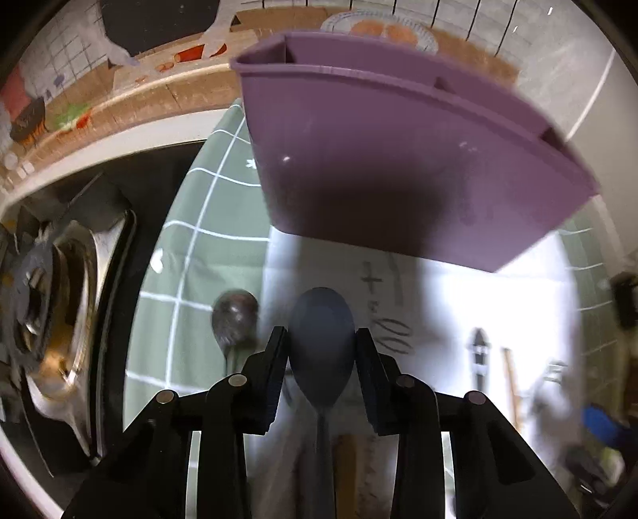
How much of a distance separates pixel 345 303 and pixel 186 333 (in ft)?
0.289

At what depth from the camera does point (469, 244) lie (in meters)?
0.122

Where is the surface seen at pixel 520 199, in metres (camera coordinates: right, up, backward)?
(0.092, 0.032, -0.081)

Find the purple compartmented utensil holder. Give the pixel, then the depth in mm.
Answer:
(399,160), 84 mm

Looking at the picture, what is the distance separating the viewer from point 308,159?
0.094 metres

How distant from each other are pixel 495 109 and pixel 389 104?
0.110m

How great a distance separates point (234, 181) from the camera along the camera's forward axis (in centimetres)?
16.3

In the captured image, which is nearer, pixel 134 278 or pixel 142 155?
pixel 134 278

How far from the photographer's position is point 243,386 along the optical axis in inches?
2.91

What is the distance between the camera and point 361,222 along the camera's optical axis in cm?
12.7

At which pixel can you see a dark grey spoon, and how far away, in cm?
(321, 331), 11.3 cm

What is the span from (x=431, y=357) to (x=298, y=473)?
0.099m

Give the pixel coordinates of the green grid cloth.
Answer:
(207, 248)

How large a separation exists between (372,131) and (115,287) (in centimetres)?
17.7

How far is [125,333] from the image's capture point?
0.114 metres

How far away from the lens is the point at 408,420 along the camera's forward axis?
6.1cm

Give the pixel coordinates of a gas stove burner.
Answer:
[52, 304]

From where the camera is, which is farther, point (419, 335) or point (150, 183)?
point (150, 183)

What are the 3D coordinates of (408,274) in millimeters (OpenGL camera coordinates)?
(55, -2, -145)

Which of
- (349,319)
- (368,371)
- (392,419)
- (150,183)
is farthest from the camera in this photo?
(150,183)

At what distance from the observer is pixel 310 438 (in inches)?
4.18
